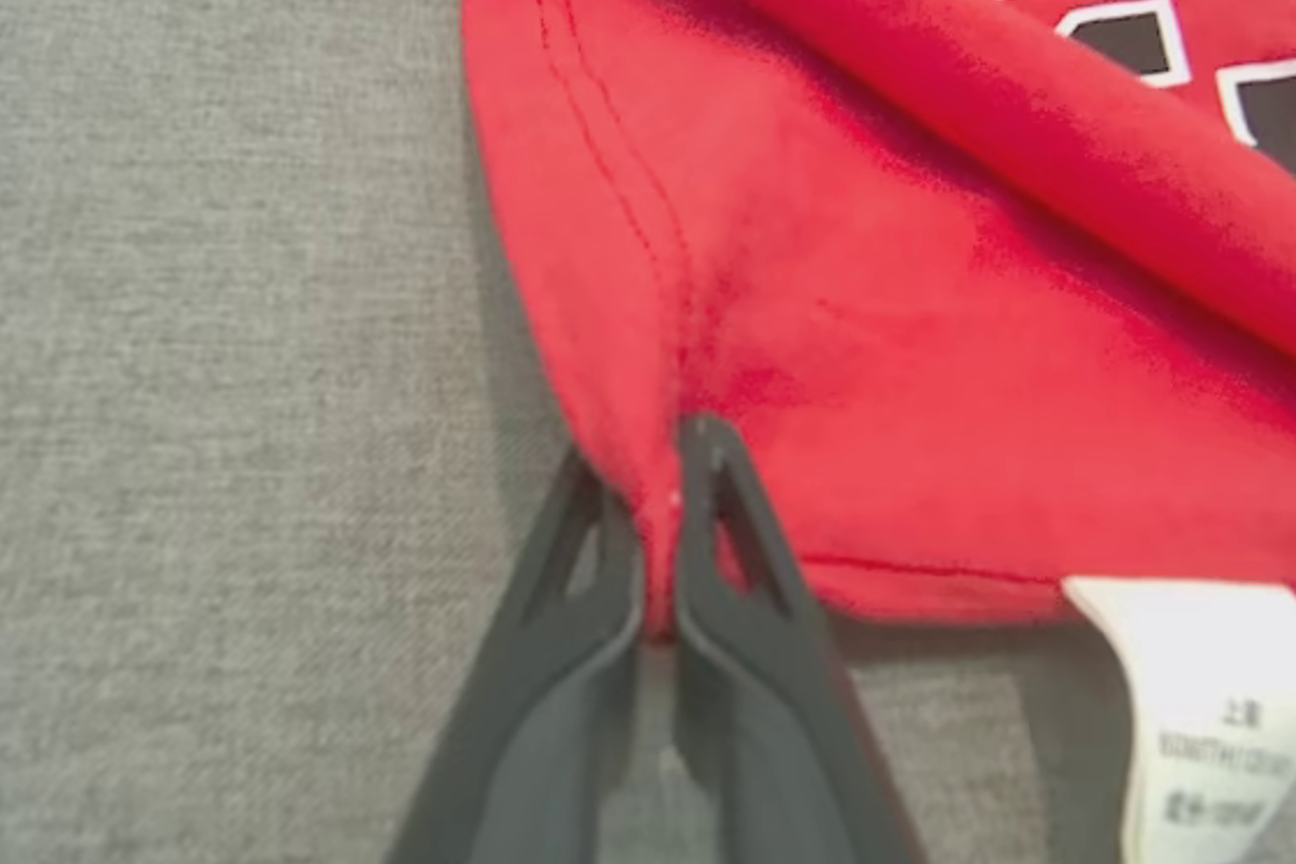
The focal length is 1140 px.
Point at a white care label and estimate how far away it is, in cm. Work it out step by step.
Pixel: (1225, 656)
Endpoints: (1188, 581), (1244, 856)
Size in pixels = sqrt((1244 - 1188)^2 + (856 - 581)^2) = 281 px
Real size ≈ 2.8 cm
Distance = focal length * real size / size in pixels = 1140 * 2.8 / 281 = 11.4 cm
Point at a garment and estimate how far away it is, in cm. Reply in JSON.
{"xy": [1255, 203], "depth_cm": 14.5}
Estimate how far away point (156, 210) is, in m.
0.142
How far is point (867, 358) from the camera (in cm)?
14.0
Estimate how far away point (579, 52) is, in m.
0.166
